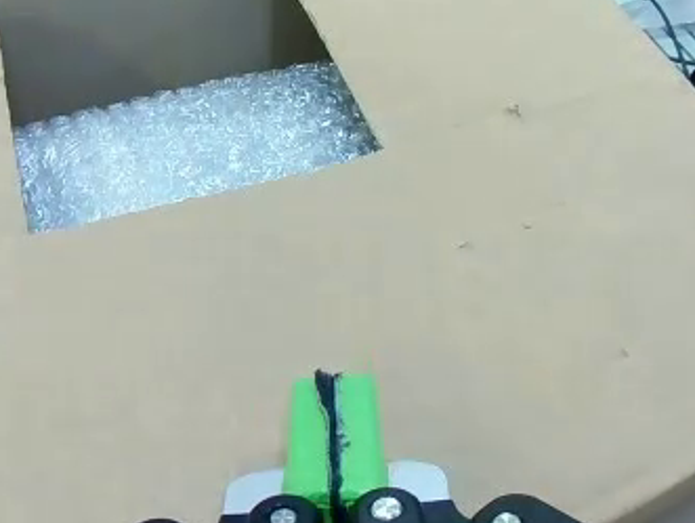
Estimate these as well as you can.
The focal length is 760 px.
Measured from the camera, the closer of the point at [248, 372] and the point at [599, 208] is the point at [248, 372].
Between the bubble wrap at [183, 139] and the point at [420, 303], the one that comes first in depth is the point at [420, 303].
Given the point at [477, 345] and the point at [567, 99], the farther one from the lens is the point at [567, 99].
